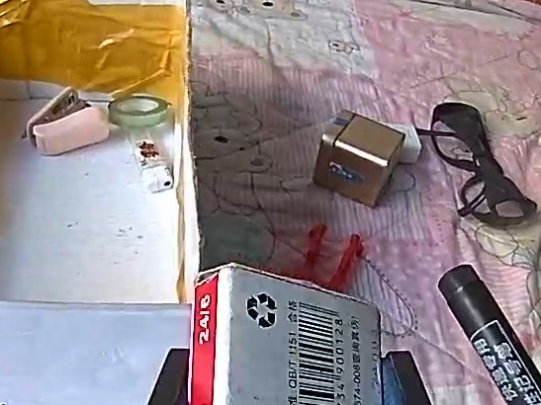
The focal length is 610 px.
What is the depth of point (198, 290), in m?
0.108
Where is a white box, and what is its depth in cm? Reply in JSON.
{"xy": [39, 326], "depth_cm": 20.7}
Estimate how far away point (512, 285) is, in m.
0.419
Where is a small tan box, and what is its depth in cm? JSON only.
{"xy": [357, 152], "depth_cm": 43.4}
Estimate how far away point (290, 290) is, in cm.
10.9
